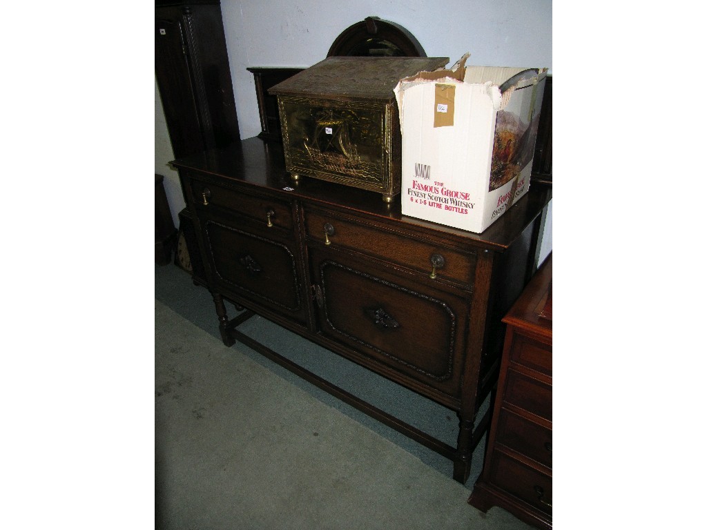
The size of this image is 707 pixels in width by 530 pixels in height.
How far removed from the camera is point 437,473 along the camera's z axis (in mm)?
1874

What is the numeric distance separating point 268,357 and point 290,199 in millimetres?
1146

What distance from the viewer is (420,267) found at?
4.66ft

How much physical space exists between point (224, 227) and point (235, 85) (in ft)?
3.12

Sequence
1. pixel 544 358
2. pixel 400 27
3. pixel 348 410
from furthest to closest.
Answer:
1. pixel 348 410
2. pixel 400 27
3. pixel 544 358

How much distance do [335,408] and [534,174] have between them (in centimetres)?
148

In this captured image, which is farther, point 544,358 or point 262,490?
point 262,490

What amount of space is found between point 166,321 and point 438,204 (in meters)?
2.34

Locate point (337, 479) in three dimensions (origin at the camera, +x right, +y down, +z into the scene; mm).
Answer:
(-72, 948, 1853)

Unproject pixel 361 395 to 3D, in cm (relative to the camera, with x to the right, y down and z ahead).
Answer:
(4, 70, 227)

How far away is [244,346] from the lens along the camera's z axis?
2.68 meters

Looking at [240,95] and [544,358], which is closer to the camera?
[544,358]

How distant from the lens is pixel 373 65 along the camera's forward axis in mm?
1570

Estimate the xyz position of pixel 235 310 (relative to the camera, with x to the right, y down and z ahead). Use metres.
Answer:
(-0.85, 0.32, 3.00)

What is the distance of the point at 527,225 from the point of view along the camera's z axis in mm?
1305

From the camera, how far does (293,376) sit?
2430mm

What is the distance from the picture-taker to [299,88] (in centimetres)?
156

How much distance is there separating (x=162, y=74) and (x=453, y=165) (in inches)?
84.3

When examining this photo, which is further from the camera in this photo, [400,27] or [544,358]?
[400,27]

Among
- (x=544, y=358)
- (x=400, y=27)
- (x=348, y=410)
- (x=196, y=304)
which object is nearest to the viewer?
(x=544, y=358)

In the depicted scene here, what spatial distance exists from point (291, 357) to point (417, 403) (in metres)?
0.81

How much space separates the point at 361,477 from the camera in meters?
1.86

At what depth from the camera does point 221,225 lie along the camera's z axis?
2070 millimetres
